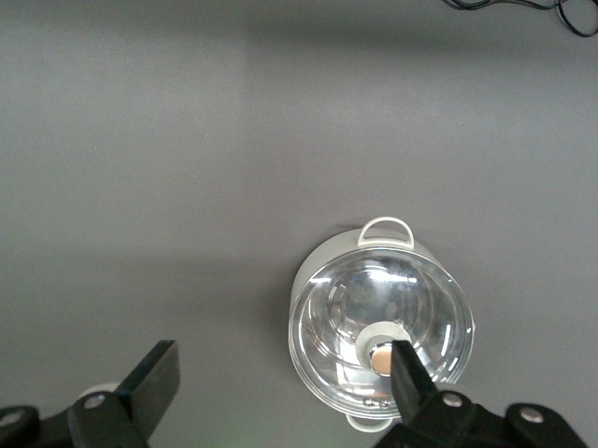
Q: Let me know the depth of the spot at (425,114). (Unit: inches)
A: roughly 21.5 inches
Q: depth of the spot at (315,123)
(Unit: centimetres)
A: roughly 55.3 centimetres
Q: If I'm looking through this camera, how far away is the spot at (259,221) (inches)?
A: roughly 22.9 inches
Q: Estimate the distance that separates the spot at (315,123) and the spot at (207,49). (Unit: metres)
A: roughly 0.195 metres
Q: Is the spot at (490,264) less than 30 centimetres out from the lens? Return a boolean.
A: false
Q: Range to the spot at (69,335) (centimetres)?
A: roughly 62.2 centimetres
